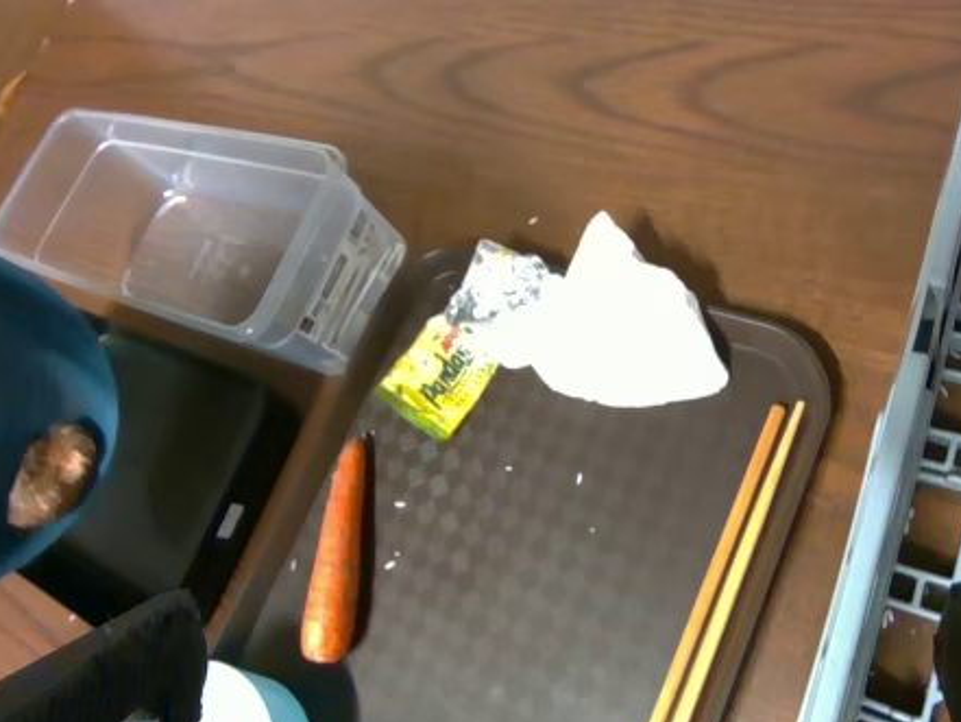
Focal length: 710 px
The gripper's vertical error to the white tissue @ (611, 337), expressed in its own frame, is 67 mm down.
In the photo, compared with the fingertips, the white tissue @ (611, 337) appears higher.
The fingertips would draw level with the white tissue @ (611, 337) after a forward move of 302 mm.
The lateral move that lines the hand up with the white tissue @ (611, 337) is 17 mm to the right.
